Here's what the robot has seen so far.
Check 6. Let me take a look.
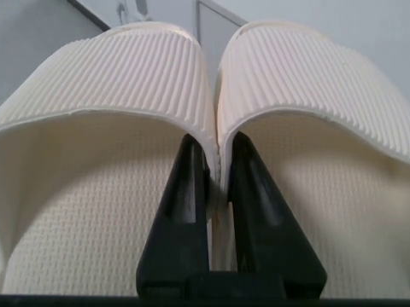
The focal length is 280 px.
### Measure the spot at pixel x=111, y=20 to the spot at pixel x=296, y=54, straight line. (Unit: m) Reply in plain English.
~1.53 meters

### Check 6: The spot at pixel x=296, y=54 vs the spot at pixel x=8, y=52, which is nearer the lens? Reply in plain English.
The nearer one is the spot at pixel x=296, y=54.

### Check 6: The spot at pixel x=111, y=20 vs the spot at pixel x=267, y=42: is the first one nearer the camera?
no

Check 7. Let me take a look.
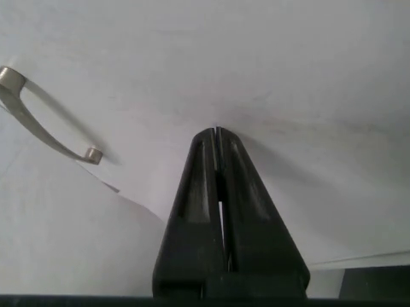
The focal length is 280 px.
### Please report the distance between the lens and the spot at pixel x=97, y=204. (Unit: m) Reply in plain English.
Approximately 0.97 meters.

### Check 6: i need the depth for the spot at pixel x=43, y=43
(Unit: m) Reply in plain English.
Estimated at 1.54 meters.

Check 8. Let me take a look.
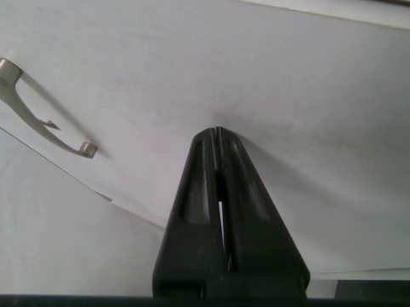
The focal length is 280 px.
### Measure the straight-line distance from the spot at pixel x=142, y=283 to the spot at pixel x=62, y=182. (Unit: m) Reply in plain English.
Best guess: 0.47 meters.

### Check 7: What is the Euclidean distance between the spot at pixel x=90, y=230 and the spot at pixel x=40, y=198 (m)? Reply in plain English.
Straight line: 0.24 meters.

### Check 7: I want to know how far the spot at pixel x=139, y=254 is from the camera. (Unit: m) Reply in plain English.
0.89 meters from the camera.

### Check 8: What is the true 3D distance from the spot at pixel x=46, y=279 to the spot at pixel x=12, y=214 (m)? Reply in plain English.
It's about 0.27 meters.

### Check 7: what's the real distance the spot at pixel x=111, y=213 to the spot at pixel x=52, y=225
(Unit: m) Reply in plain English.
Approximately 0.22 meters.

